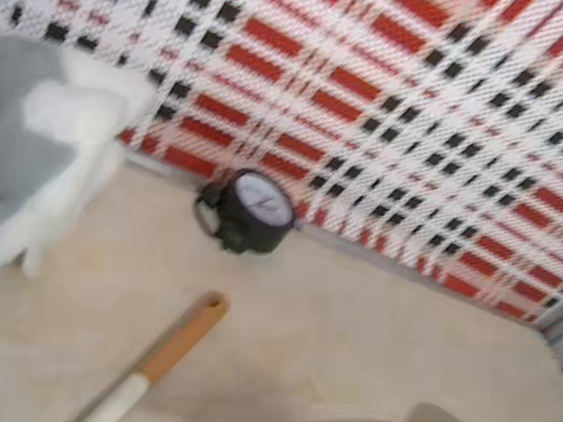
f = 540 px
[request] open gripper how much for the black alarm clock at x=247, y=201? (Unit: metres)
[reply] Approximately 0.096 metres.
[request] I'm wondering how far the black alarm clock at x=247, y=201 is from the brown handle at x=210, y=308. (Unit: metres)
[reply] Approximately 0.143 metres.
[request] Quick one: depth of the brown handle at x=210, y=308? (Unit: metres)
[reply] Approximately 0.475 metres.
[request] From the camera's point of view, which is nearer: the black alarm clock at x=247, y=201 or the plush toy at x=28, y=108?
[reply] The plush toy.
